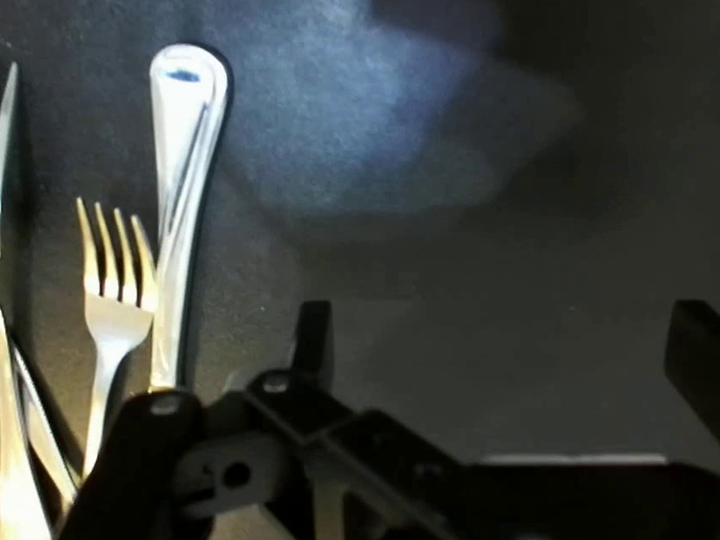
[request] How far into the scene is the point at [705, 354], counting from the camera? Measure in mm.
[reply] about 137 millimeters
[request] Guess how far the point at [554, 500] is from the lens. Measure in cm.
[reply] about 8.6 centimeters
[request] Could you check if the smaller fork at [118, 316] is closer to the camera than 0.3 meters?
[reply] yes
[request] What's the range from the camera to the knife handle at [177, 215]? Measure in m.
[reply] about 0.205 meters
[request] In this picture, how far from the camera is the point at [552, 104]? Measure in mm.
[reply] about 182 millimeters
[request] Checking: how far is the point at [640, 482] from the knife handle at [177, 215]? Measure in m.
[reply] about 0.160 meters
